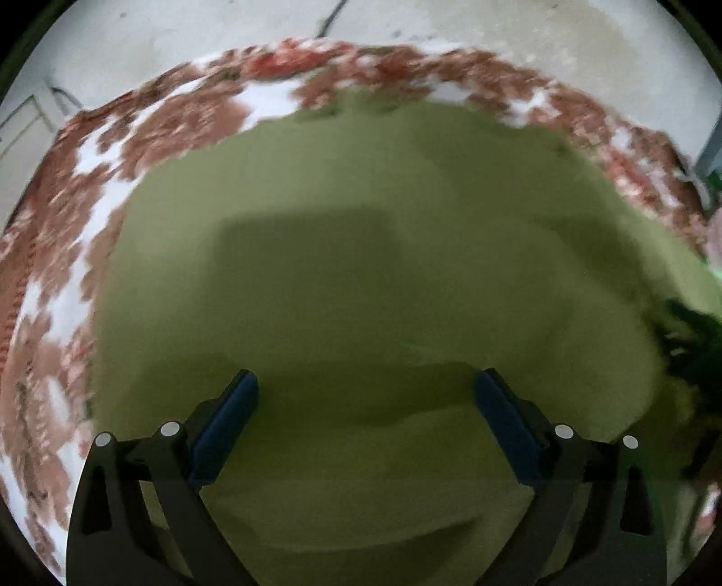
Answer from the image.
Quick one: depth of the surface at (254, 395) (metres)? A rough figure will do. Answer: 0.11 metres from the camera.
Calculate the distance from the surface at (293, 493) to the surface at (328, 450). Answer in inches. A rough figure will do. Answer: Best guess: 1 inch.
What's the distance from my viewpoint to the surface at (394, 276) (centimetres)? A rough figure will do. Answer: I'd estimate 15 centimetres.
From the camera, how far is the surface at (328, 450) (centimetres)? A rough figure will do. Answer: Approximately 11 centimetres.
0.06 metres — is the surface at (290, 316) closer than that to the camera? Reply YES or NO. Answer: NO
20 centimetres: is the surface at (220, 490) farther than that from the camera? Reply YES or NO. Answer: NO
